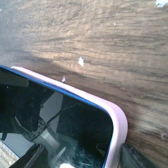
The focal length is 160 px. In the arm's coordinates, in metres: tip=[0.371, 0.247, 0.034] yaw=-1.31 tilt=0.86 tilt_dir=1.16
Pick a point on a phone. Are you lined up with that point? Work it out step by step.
Phone: at (53, 120)
Going straight down, the gripper lands at: (89, 152)
Offset right in the image: about -0.032 m
Offset up in the image: about 0.017 m
Image right, in the arm's axes = (cos(yaw), sin(yaw)) = (cos(-1.31), sin(-1.31)) = (0.258, -0.966)
Image up, in the arm's axes = (-sin(yaw), cos(yaw)) = (0.966, 0.258)
Move = offset right * image right + offset up * image up = -0.032 * (0.258, -0.966) + 0.017 * (0.966, 0.258) = (0.008, 0.035) m
Goal = tip + move = (0.371, 0.247) + (0.008, 0.035) = (0.379, 0.282) m
Length of the move = sqrt(0.008^2 + 0.035^2) = 0.036 m
Lined up (within 0.02 m)? 0.036 >= 0.02, so no
